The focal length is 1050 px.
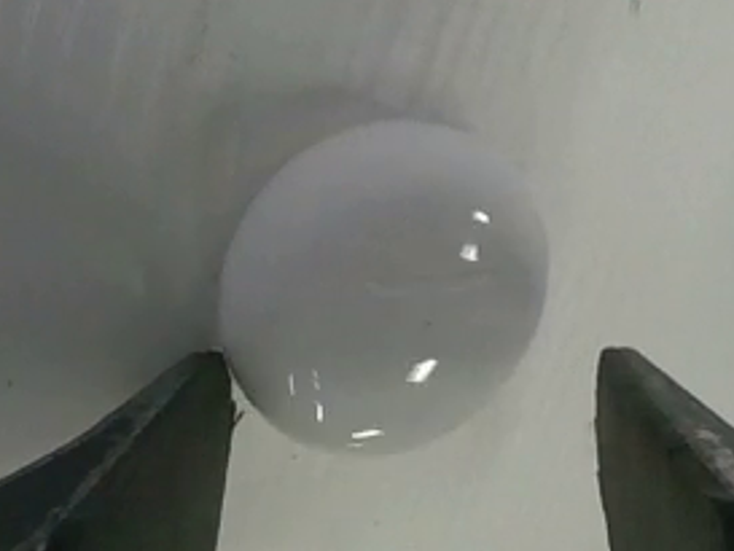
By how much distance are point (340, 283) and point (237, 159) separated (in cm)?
2.2

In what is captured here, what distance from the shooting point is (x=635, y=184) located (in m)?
0.18

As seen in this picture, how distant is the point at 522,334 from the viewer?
163 millimetres

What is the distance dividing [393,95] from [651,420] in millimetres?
62

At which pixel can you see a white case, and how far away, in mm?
[383,286], 141 mm

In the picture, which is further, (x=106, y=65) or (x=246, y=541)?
(x=246, y=541)

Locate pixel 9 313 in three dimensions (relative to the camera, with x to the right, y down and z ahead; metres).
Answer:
(-0.044, 0.005, 0.133)

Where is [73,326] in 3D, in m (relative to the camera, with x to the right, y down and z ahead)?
(-0.038, 0.007, 0.138)

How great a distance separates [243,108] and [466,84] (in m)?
0.04

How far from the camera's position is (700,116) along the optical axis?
0.609 ft

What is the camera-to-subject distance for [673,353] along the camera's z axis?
0.21m

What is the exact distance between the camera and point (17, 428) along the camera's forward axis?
140 millimetres

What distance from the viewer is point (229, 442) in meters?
0.16

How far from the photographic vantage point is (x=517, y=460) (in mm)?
194

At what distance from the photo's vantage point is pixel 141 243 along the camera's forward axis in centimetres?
13.9

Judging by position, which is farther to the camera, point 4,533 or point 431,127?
point 431,127

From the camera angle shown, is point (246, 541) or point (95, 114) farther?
point (246, 541)

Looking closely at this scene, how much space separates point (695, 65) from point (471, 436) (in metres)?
0.08
